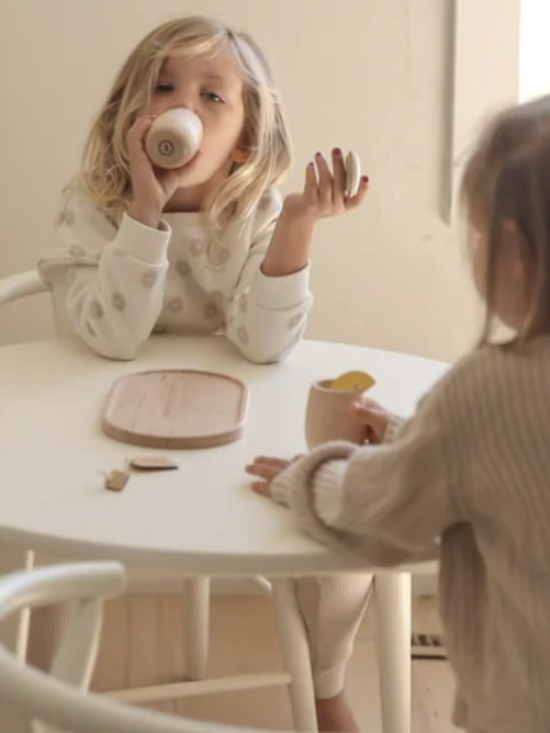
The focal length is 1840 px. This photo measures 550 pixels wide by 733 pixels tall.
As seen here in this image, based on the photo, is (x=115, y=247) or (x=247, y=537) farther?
(x=115, y=247)

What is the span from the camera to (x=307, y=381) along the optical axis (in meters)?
2.05

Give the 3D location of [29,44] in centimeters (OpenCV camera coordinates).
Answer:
(-38, -49, 283)

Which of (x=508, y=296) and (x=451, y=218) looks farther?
(x=451, y=218)

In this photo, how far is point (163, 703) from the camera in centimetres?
269

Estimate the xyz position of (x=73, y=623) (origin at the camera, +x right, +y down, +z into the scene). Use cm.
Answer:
(-16, 20, 142)

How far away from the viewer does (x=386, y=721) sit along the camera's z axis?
234 cm

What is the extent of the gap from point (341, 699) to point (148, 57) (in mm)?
858

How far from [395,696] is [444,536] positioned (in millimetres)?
882

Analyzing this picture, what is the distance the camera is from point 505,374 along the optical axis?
1.40 m

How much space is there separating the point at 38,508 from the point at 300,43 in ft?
4.71

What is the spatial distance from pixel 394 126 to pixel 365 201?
0.13 meters

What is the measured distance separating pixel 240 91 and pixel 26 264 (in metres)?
0.84

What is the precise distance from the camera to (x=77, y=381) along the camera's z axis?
6.61 ft

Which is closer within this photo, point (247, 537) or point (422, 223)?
point (247, 537)

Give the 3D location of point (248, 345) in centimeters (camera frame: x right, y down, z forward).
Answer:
(-3, -2, 210)

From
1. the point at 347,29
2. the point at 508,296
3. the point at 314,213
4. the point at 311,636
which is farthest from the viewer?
the point at 347,29

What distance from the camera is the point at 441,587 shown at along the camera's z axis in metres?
1.48

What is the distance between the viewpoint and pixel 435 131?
289cm

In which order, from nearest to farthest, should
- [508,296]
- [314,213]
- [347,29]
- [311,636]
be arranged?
[508,296], [314,213], [311,636], [347,29]

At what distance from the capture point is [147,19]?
111 inches

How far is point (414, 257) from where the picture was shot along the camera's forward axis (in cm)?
295

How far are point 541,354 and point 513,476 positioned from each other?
95 mm
